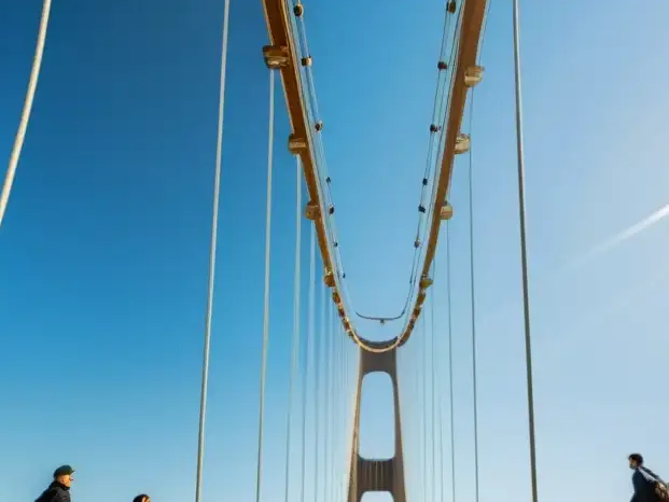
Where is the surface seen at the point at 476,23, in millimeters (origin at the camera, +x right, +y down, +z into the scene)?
(2933, -4694, 15271)

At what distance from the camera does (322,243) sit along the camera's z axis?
2955 cm

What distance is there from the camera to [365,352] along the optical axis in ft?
181

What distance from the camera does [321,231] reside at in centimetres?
2802

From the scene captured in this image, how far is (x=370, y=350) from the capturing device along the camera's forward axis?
54439 mm

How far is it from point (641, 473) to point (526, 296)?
366cm

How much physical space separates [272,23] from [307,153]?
5.91 m

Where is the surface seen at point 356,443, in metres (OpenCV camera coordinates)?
(1.58, 13.50, 53.91)

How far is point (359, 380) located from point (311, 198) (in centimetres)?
3112

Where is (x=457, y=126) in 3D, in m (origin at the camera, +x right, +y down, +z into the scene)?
(3.28, -3.32, 19.87)

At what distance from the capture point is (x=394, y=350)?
2168 inches

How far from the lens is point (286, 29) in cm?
1615

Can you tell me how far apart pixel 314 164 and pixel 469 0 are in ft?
28.3

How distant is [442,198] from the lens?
24851 mm

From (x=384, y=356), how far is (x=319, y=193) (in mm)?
31978

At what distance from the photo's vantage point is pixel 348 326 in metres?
44.1

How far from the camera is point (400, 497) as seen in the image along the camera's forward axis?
1869 inches
